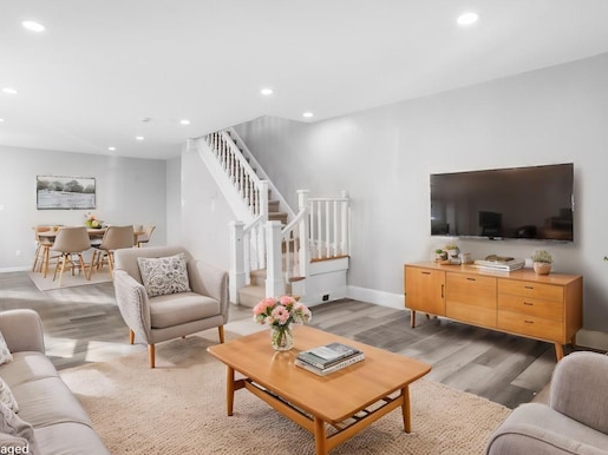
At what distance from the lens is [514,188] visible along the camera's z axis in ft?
11.1

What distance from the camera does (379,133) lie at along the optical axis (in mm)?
4515

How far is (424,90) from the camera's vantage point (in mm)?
3854

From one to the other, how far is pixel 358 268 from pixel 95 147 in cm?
574

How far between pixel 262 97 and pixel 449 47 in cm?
189

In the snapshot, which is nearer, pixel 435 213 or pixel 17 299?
pixel 435 213

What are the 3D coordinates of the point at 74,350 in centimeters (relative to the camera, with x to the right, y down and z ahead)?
(-198, 106, 320)

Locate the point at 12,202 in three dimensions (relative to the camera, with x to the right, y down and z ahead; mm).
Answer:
(-5593, -488, 7063)

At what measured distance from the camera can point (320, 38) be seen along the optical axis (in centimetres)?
256

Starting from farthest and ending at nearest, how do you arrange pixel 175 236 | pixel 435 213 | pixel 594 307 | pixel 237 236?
pixel 175 236, pixel 237 236, pixel 435 213, pixel 594 307

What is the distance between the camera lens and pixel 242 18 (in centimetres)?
226

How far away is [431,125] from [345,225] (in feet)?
5.17

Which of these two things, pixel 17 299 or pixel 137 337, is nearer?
pixel 137 337

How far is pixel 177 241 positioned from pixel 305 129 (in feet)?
16.5

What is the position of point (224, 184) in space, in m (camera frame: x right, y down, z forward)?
(-1.20, -0.66, 5.64)

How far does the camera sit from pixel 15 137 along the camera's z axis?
6135 millimetres

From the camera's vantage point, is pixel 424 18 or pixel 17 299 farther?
pixel 17 299

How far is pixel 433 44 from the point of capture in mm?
2714

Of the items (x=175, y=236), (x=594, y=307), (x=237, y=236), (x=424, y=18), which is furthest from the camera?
(x=175, y=236)

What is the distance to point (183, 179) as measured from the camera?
662cm

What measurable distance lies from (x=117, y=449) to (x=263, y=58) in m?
2.72

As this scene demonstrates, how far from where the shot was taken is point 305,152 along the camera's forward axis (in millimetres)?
5588

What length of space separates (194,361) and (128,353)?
2.13 ft
